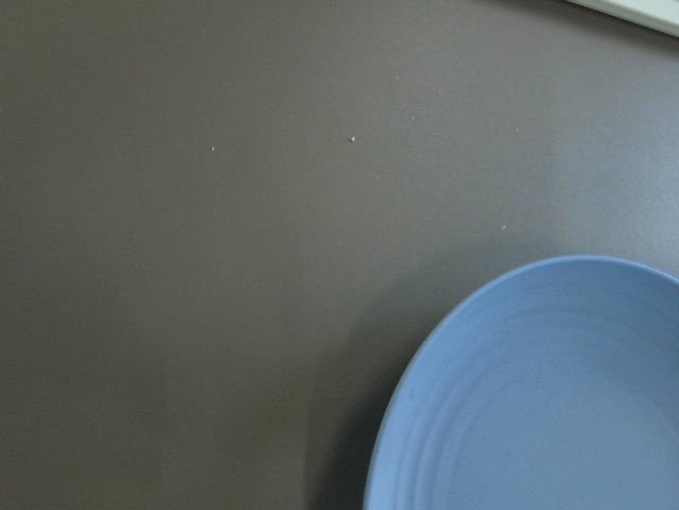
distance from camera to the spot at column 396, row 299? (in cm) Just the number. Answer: 22.4
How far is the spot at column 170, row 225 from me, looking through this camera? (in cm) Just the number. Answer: 20.6
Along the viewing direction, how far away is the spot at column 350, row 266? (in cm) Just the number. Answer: 22.2
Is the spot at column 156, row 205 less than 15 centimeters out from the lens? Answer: No.
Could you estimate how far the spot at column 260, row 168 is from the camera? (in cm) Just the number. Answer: 22.3
